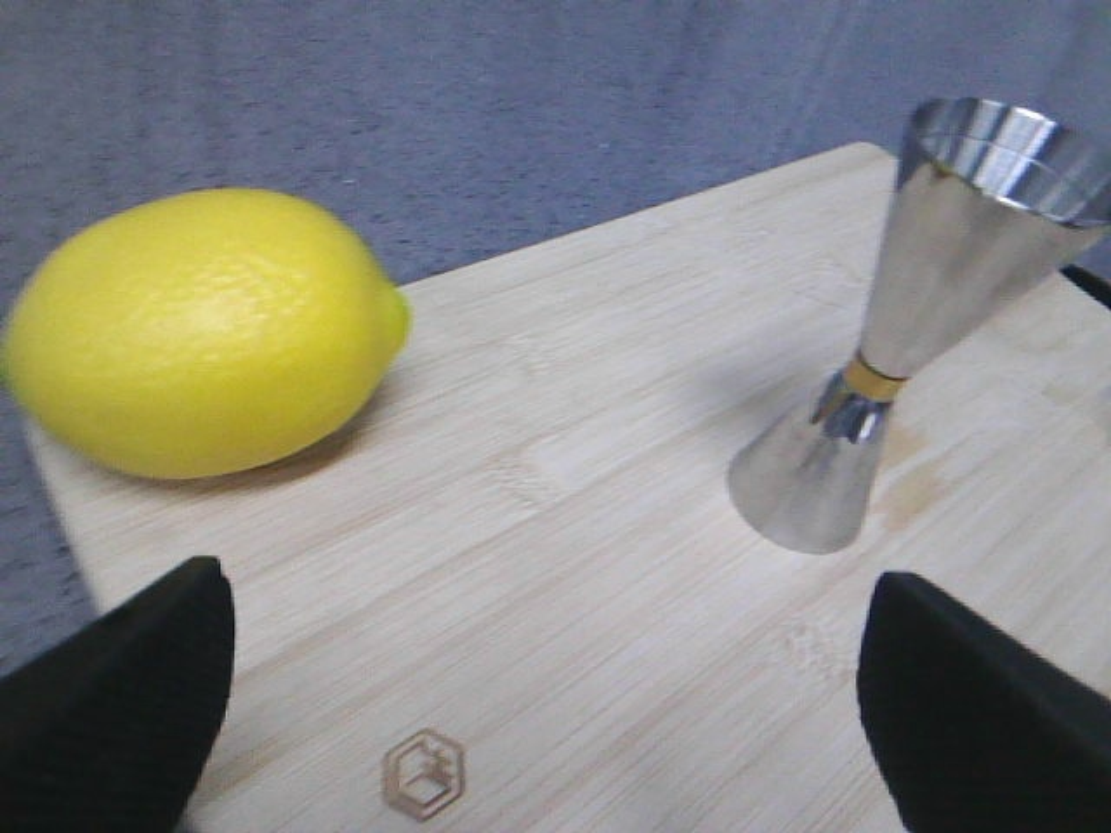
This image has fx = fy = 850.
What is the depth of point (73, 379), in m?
0.173
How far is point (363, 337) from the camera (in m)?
0.193
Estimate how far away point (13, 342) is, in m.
0.180
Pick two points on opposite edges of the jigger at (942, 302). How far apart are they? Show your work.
Physical span ≈ 12.2 cm
Opposite edges: (814, 552), (1040, 115)
Apparent span = √((1040 − 814)² + (552 − 115)²) = 492 px
